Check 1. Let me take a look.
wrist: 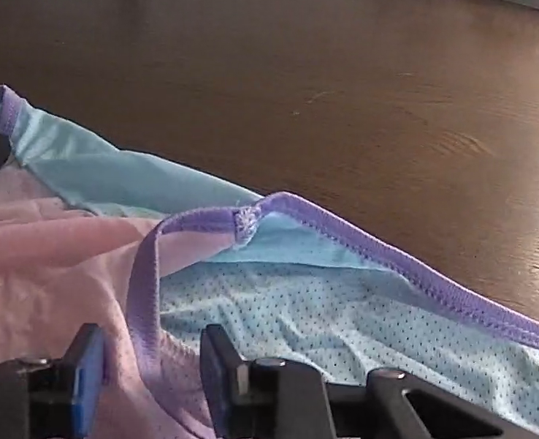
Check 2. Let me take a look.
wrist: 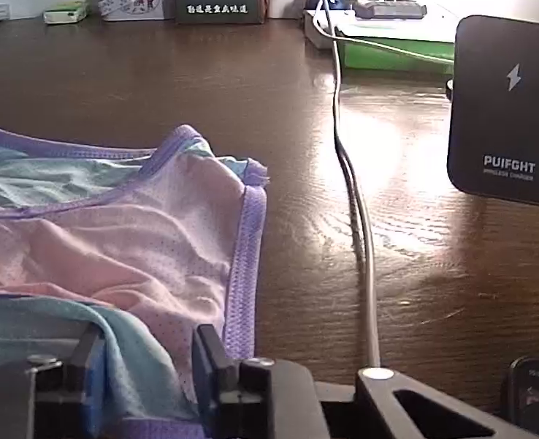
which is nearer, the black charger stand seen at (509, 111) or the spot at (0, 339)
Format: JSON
{"result": "spot at (0, 339)"}
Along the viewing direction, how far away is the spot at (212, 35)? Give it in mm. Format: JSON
{"result_mm": 577}
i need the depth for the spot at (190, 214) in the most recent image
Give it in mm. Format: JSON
{"result_mm": 259}
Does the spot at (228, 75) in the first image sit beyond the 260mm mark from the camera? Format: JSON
{"result": true}
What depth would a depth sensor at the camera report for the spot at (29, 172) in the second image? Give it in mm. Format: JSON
{"result_mm": 292}
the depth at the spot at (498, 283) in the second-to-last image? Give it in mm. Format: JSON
{"result_mm": 208}
